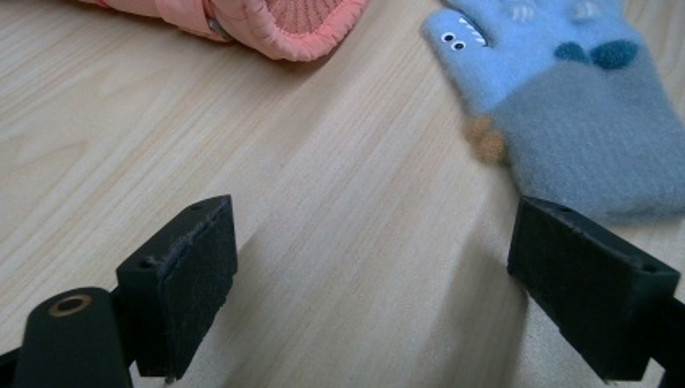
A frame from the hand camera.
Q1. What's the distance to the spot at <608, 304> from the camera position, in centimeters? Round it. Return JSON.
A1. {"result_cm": 6}

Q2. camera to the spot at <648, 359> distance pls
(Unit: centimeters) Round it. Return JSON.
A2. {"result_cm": 6}

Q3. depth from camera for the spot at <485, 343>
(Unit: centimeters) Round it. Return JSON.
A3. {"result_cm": 9}

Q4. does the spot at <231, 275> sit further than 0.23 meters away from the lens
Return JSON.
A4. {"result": false}

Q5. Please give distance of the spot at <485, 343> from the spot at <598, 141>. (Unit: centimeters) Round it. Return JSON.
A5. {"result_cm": 7}

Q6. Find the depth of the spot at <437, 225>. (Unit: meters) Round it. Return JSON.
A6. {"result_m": 0.11}

